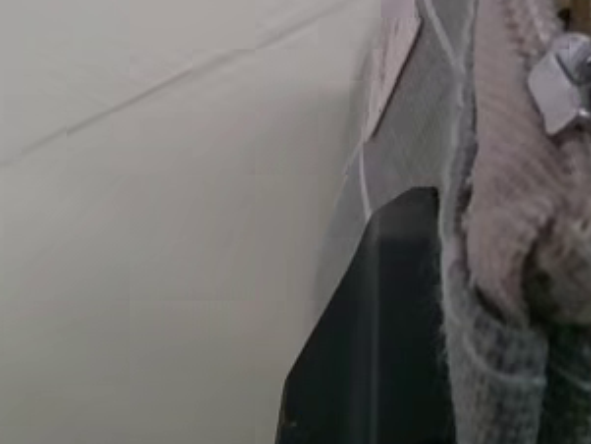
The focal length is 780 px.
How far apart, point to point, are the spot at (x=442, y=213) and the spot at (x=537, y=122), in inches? 0.4
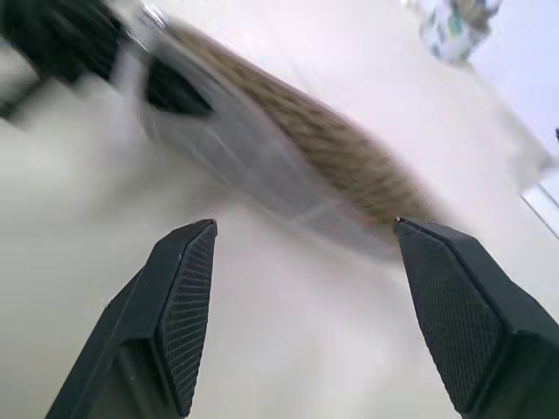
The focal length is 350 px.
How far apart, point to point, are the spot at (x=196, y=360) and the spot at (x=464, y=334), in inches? 2.2
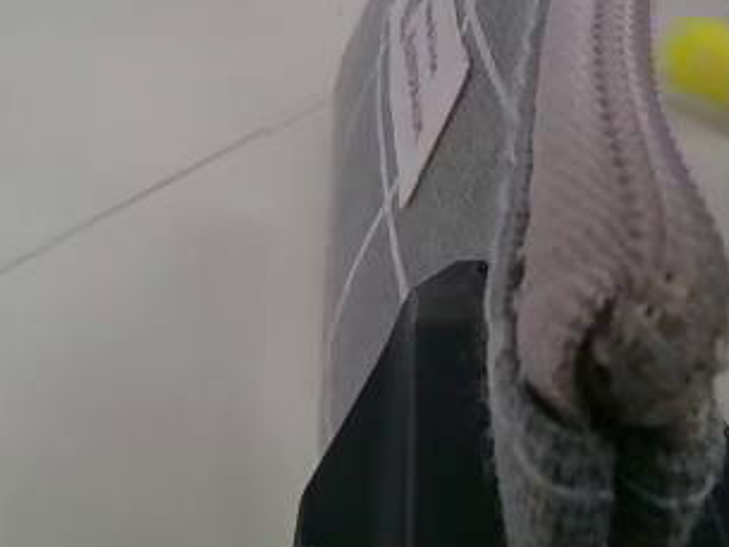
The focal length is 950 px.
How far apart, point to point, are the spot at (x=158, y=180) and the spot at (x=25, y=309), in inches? 2.6
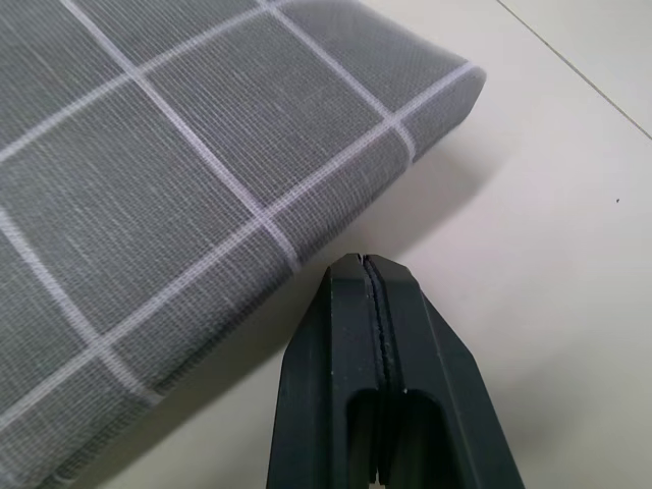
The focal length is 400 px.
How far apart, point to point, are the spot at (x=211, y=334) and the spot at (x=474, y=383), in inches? 1.8
